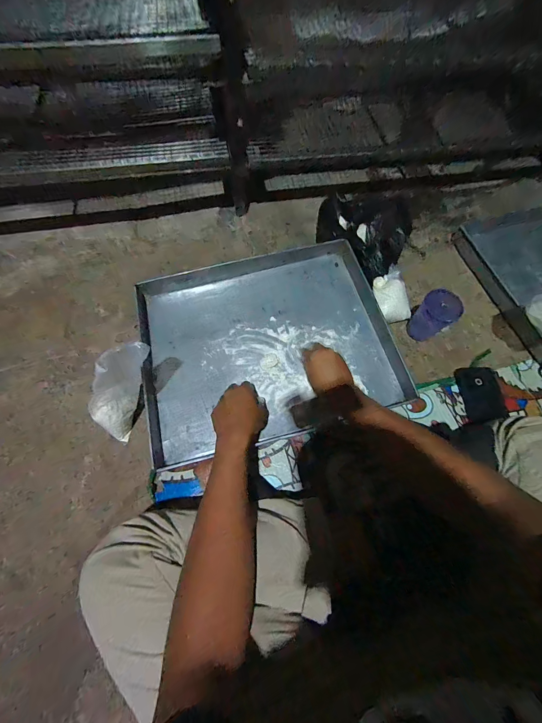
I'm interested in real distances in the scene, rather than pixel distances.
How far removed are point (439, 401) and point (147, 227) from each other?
82.9cm

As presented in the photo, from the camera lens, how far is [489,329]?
667 millimetres

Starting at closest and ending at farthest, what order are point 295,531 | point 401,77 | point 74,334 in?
point 295,531 < point 74,334 < point 401,77

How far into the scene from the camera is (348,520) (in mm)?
460

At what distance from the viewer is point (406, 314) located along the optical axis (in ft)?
2.11

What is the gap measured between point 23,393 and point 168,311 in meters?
0.34

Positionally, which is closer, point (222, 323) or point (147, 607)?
point (147, 607)

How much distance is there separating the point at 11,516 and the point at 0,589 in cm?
10.6

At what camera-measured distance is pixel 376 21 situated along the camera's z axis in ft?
2.93

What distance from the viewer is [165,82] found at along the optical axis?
751 millimetres

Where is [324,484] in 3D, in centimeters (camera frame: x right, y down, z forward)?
(9.7, 22.2, 52.3)

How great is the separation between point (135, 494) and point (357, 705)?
1.414ft

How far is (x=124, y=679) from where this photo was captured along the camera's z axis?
0.32m

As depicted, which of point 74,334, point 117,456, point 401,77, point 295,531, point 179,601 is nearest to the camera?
point 179,601

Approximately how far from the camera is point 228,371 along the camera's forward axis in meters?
0.62

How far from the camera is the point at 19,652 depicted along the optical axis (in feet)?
1.50

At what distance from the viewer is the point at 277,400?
0.59 m

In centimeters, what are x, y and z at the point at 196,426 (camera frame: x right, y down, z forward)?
(-14.7, 13.0, 57.3)

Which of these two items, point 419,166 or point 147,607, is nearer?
point 147,607

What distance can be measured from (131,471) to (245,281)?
47.9 cm

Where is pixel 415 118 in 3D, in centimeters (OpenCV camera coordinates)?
(46.0, -77.3, 92.0)

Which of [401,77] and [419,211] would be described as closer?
[419,211]

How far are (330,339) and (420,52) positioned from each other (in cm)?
94.4
